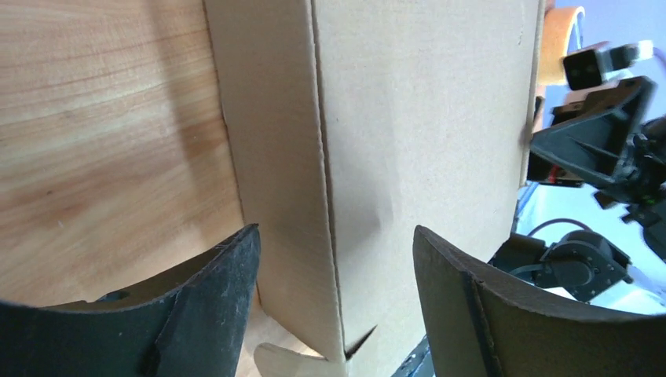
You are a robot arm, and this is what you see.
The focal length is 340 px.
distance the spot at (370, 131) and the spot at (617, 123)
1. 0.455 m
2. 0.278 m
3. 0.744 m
2. 0.278 m

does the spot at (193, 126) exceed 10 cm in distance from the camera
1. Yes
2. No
1. Yes

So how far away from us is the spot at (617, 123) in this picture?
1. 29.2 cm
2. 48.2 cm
1. 29.2 cm

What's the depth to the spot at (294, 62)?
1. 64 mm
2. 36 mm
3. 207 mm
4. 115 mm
4. 115 mm

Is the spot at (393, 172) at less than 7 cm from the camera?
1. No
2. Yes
1. No

